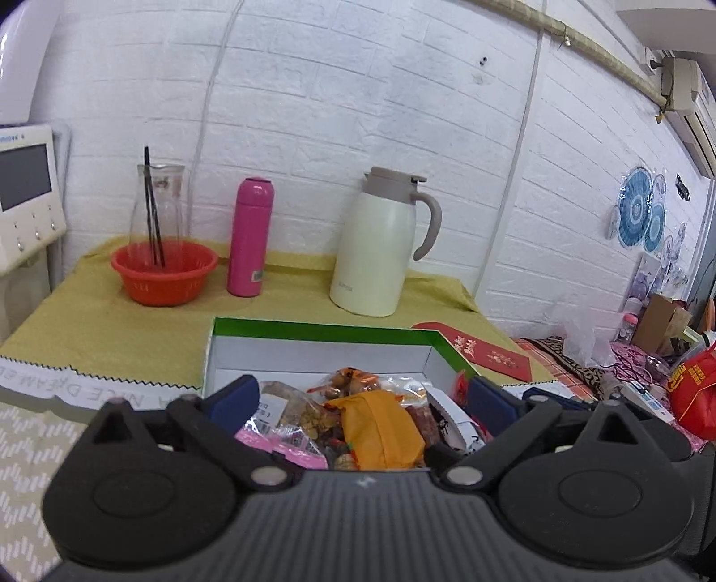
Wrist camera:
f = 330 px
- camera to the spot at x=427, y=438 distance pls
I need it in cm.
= 26.7
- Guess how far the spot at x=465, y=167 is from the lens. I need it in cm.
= 68.6
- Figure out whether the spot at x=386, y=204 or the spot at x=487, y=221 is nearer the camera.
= spot at x=386, y=204
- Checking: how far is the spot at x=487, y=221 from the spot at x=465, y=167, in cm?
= 14.9
